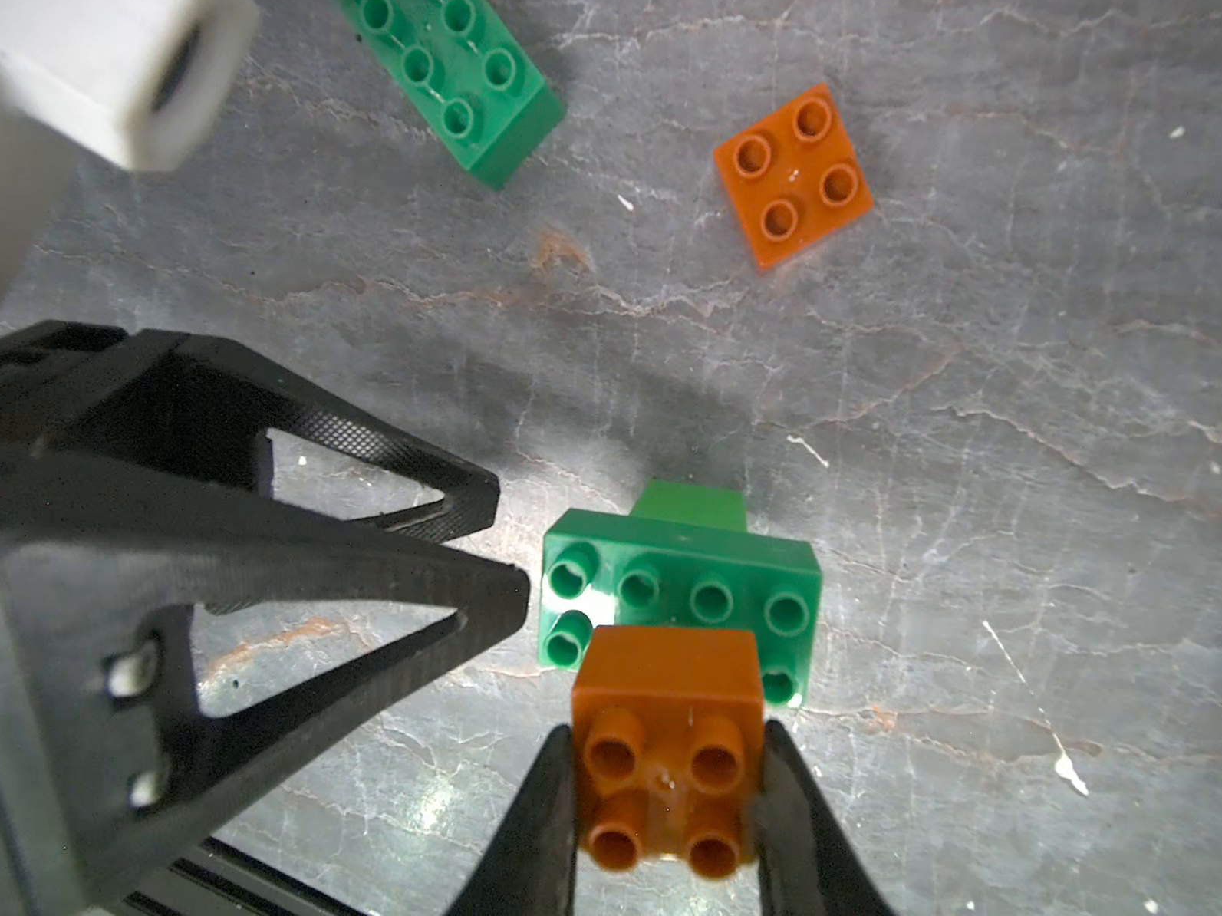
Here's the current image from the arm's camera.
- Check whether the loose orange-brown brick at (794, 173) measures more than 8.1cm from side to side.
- No.
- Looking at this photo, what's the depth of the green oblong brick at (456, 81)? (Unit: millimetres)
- Approx. 140mm.
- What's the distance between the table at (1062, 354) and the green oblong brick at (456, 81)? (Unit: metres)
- Approx. 0.185m.
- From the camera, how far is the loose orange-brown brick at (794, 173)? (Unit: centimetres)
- Approx. 13.3cm.
